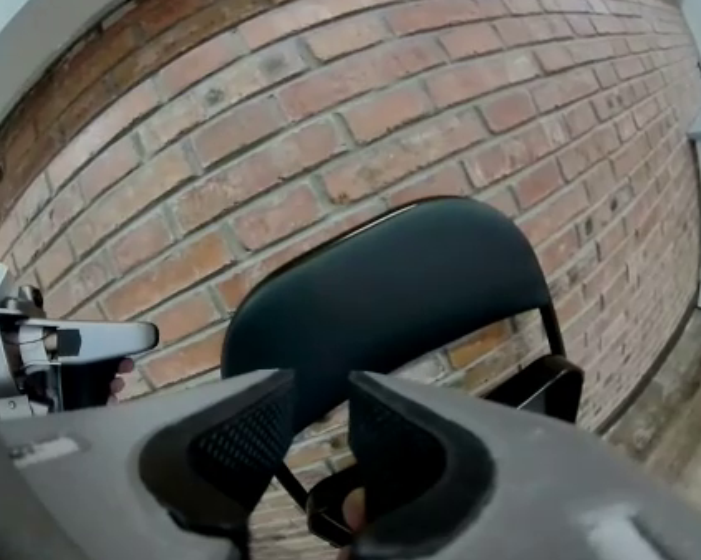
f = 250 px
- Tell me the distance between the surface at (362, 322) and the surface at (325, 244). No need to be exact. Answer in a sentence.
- That's roughly 10 centimeters.
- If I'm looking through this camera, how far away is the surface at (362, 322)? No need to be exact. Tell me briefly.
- Around 29 centimeters.
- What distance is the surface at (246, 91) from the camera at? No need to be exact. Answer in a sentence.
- It's roughly 24 centimeters from the lens.
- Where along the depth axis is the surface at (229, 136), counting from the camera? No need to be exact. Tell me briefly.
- About 25 centimeters.
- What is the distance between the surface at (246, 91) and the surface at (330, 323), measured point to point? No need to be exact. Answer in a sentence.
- They're about 30 centimeters apart.
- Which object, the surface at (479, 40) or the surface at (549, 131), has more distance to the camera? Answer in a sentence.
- The surface at (549, 131) is farther.
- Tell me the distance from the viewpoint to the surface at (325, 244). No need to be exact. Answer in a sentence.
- The surface at (325, 244) sits about 28 centimeters away.
